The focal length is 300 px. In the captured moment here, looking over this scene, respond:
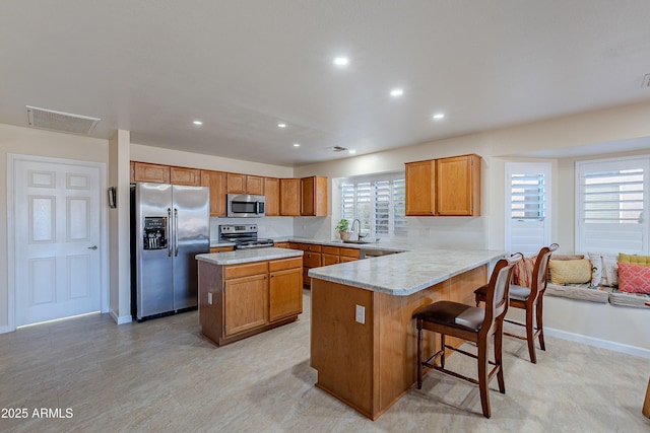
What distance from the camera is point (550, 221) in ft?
12.8

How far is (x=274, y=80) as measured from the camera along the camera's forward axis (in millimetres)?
2537

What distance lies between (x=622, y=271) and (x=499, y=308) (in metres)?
2.21

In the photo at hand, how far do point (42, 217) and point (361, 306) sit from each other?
442 cm

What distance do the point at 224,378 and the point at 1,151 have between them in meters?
3.91

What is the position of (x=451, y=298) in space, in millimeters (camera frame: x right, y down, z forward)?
(1244, 810, 2928)

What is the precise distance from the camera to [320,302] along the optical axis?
7.73 ft

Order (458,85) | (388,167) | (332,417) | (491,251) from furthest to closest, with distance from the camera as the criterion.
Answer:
(388,167)
(491,251)
(458,85)
(332,417)

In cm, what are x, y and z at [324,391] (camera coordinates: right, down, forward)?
(0, 137, 232)

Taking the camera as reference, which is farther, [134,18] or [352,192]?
[352,192]

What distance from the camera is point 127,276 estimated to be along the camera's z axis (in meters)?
3.96

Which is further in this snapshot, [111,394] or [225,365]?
[225,365]

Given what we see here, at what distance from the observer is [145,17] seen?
5.66ft

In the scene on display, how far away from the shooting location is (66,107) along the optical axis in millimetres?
3088

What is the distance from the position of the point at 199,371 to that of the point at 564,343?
12.3ft

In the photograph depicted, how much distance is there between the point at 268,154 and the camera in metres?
5.50

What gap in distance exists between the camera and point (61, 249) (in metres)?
4.05

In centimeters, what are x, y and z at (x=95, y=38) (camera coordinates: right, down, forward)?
(-148, -116, 192)

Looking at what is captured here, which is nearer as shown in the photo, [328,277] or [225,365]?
[328,277]

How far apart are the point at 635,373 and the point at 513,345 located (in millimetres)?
901

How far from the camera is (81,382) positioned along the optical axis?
2480mm

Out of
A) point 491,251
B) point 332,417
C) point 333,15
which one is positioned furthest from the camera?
point 491,251

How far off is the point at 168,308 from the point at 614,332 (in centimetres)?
523
